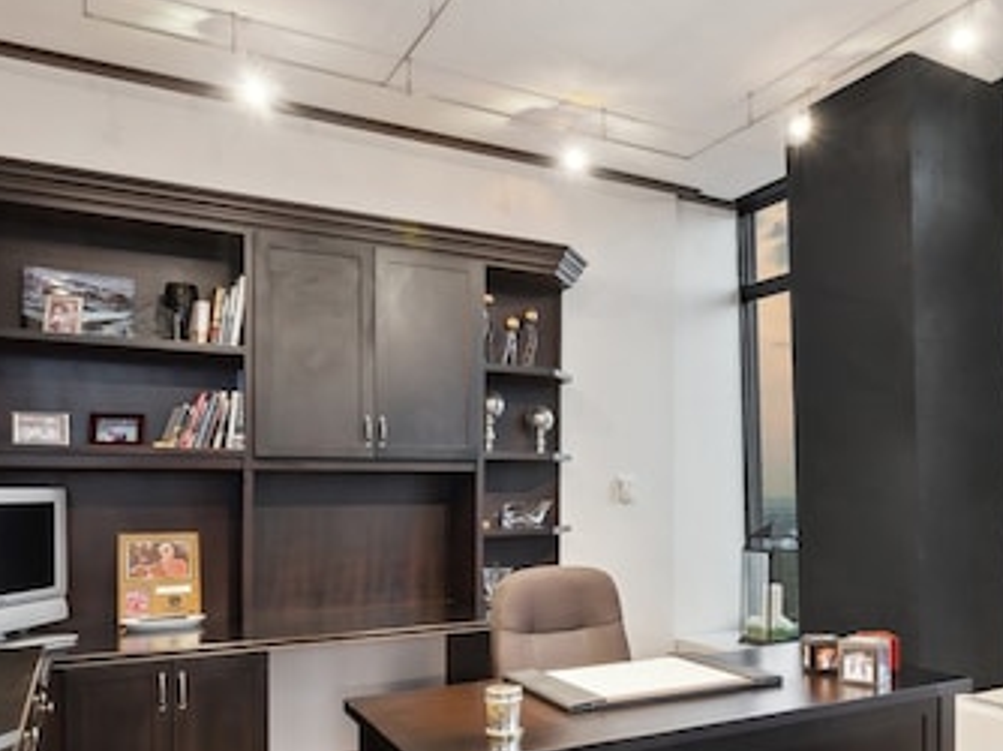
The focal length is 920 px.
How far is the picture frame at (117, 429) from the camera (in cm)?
361.7
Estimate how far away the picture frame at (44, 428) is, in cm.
345.0
